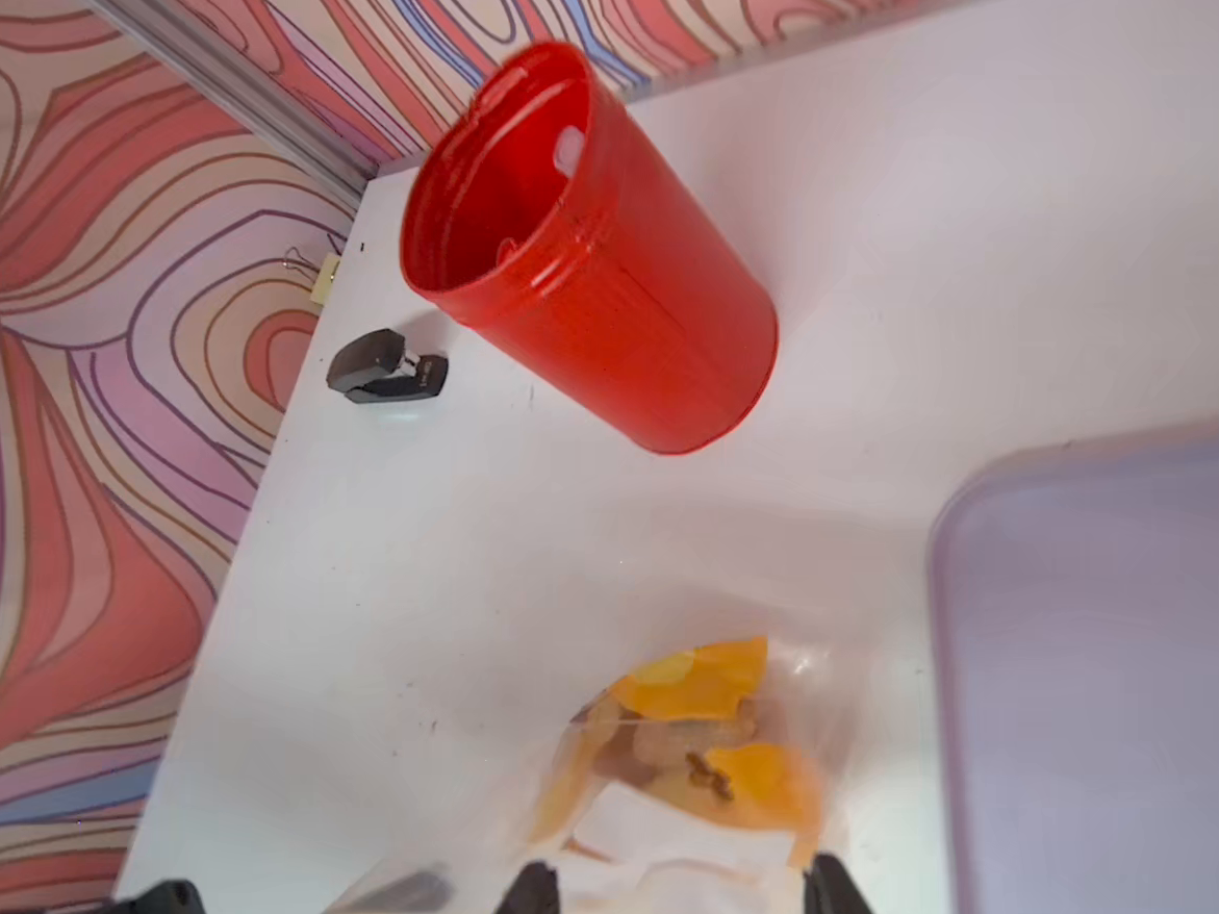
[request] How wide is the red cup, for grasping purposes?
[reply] 9.4 centimeters
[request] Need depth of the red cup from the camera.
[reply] 25.2 centimeters
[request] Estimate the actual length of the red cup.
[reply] 17.5 centimeters
